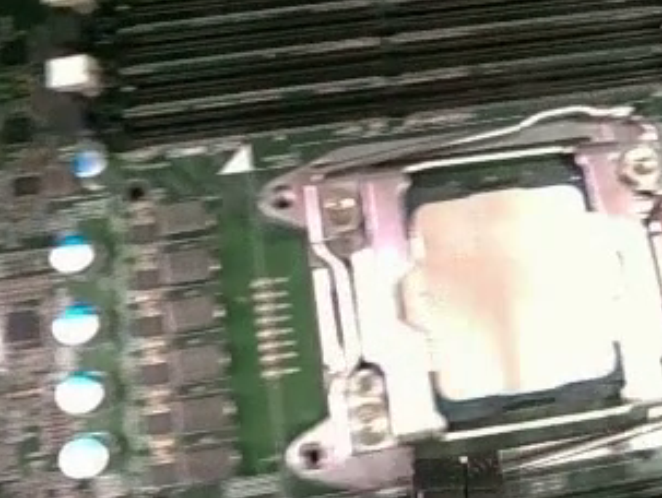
The camera sees point (326, 33) at a depth of 20.1 centimetres.
The camera sees point (293, 1) at a depth of 20.3 centimetres.
The camera sees the cpu cover at (368, 361) at a depth of 18.8 centimetres.
The camera sees point (414, 247) at a depth of 18.9 centimetres.
The camera sees point (105, 472) at a depth of 19.0 centimetres.
The camera sees point (164, 108) at a depth of 20.1 centimetres.
The photo places point (127, 322) at a depth of 19.5 centimetres.
The vector from point (164, 108) to the cpu cover at (368, 361) has a length of 7.4 centimetres.
